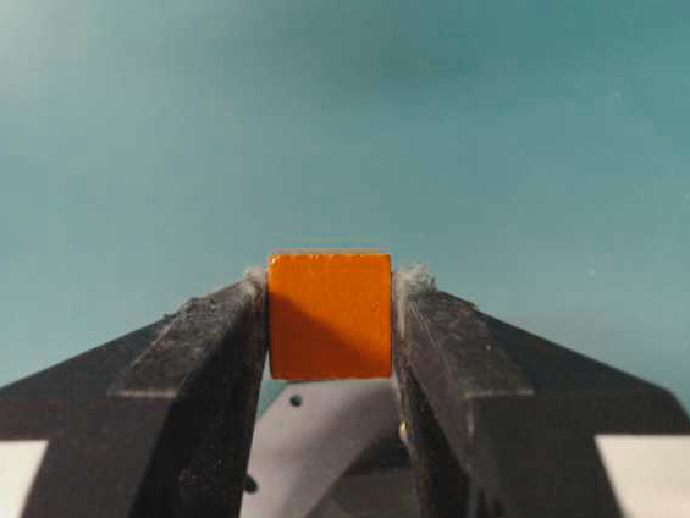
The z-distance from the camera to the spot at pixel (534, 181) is 317 mm.
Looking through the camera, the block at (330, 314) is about 154 mm away.
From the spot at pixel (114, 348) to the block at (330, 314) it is 55 mm.
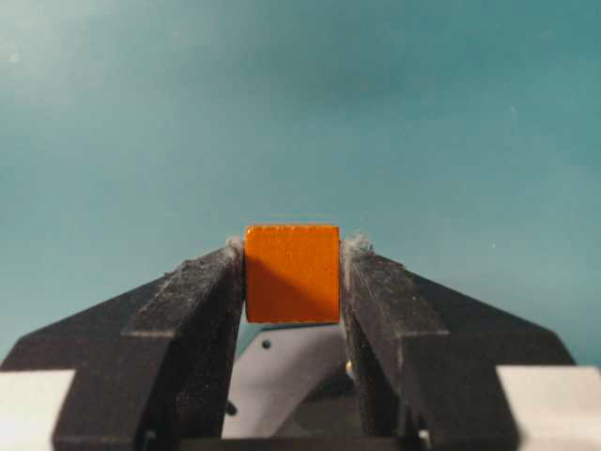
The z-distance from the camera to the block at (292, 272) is 153 mm.
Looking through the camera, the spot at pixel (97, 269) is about 333 mm away.
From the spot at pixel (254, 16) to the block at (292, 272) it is 215 mm.
